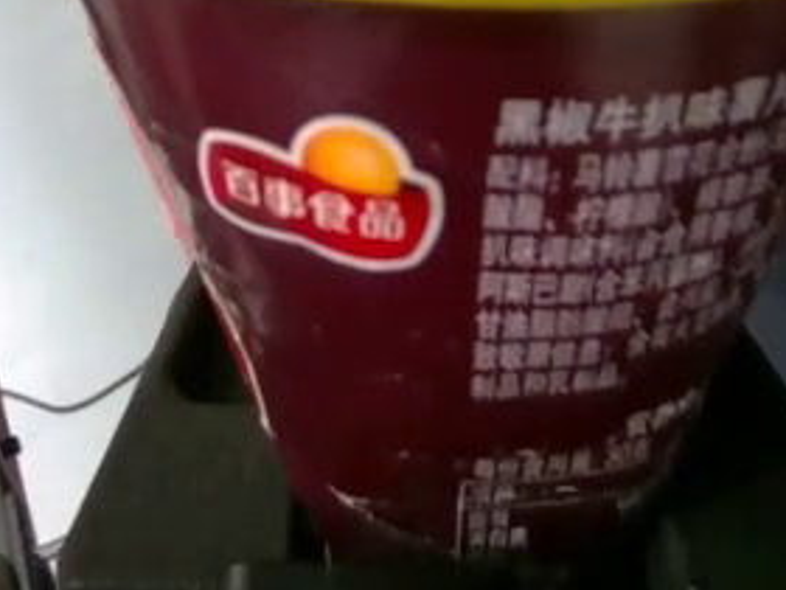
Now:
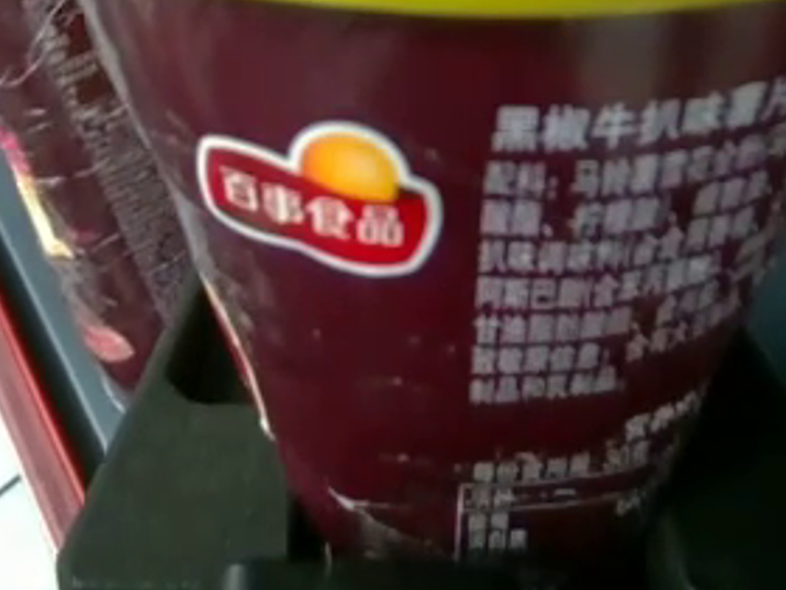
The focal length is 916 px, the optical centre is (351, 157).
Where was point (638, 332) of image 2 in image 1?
on the gripper
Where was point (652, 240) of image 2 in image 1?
on the gripper
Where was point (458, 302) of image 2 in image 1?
on the gripper
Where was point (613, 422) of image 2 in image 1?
on the gripper
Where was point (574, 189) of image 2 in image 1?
on the gripper
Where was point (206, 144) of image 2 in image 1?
on the gripper
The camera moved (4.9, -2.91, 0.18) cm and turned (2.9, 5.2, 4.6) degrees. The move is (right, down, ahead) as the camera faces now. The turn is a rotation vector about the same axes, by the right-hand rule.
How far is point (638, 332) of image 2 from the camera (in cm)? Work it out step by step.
Same point in image 1: it moves with the camera, so can't triangulate
Estimated depth ≈ 5.9 cm
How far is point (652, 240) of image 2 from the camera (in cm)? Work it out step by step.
Same point in image 1: it moves with the camera, so can't triangulate
Estimated depth ≈ 5.3 cm
